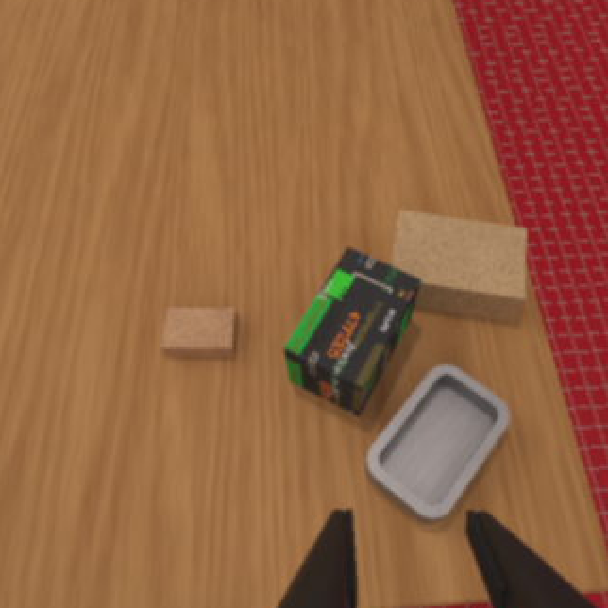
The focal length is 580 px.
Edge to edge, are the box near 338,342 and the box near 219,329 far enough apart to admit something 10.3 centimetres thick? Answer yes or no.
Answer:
no
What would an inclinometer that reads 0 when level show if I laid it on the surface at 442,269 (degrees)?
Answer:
0
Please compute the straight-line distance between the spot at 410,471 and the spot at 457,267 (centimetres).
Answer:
16.9
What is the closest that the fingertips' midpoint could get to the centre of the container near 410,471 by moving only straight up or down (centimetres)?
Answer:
11.4
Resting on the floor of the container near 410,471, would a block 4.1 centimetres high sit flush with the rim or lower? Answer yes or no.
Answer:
no
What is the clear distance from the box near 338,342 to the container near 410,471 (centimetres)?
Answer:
2.5
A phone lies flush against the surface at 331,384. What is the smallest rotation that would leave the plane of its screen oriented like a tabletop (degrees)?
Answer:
90
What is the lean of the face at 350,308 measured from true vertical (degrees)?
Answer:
90
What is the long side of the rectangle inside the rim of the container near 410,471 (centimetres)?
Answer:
9.1
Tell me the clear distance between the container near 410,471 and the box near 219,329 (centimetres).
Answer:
13.8
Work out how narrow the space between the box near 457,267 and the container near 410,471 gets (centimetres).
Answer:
6.3
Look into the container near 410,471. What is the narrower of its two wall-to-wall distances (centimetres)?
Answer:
5.3
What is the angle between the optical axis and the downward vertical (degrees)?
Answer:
29
